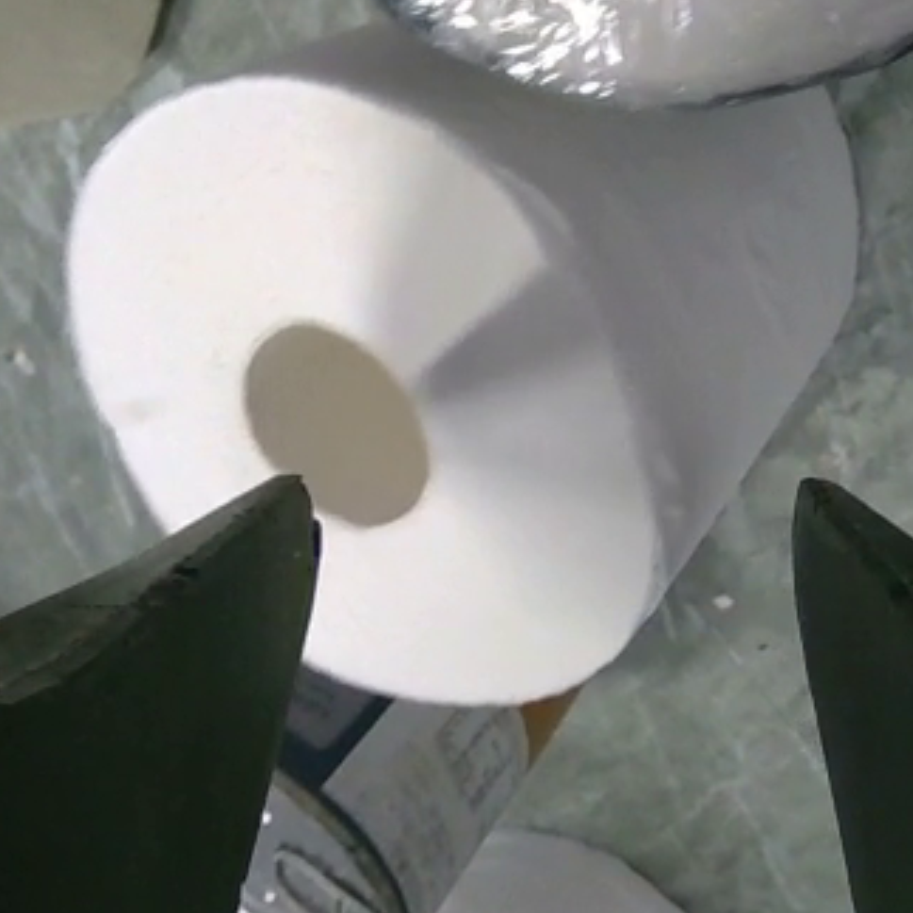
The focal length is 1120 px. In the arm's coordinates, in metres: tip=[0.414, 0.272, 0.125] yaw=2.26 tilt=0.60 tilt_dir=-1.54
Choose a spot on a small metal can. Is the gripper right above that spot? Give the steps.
Small metal can: at (388, 795)
Where the gripper would land: (565, 493)
Gap right in the picture ≈ -0.047 m
Gap up in the picture ≈ -0.096 m
Picture right, in the arm's axes = (cos(yaw), sin(yaw)) = (cos(2.26), sin(2.26)) = (-0.636, 0.772)
Picture up, in the arm's axes = (-sin(yaw), cos(yaw)) = (-0.772, -0.636)
Move = gap right × picture right + gap up × picture up = -0.047 × (-0.636, 0.772) + (-0.096) × (-0.772, -0.636) = (0.104, 0.025) m
New position = tip + move = (0.414, 0.272) + (0.104, 0.025) = (0.518, 0.297) m
Length of the move = √(0.104² + 0.025²) = 0.107 m
Lined up (within 0.02 m)? 0.107 ≥ 0.02, so no
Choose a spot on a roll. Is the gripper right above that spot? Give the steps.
Roll: at (521, 320)
Where the gripper would land: (565, 493)
Gap right in the picture ≈ -0.005 m
Gap up in the picture ≈ 0.025 m
Picture right, in the arm's axes = (cos(yaw), sin(yaw)) = (cos(2.26), sin(2.26)) = (-0.636, 0.772)
Picture up, in the arm's axes = (-sin(yaw), cos(yaw)) = (-0.772, -0.636)
Move = gap right × picture right + gap up × picture up = -0.005 × (-0.636, 0.772) + 0.025 × (-0.772, -0.636) = (-0.016, -0.020) m
New position = tip + move = (0.414, 0.272) + (-0.016, -0.020) = (0.398, 0.252) m
Length of the move = √((-0.016)² + (-0.020)²) = 0.026 m
Lined up (within 0.02 m)? 0.026 ≥ 0.02, so no
